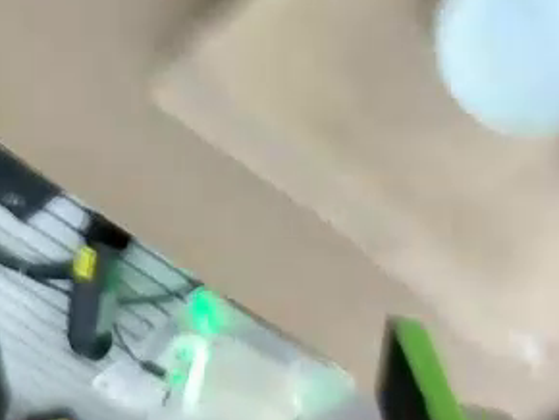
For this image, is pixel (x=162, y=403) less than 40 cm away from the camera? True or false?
False.
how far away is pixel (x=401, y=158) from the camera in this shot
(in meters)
0.454 m.
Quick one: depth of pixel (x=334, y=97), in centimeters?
42.8 cm.
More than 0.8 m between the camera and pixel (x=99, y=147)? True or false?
False.
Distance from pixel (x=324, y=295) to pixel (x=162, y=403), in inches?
13.4 in.
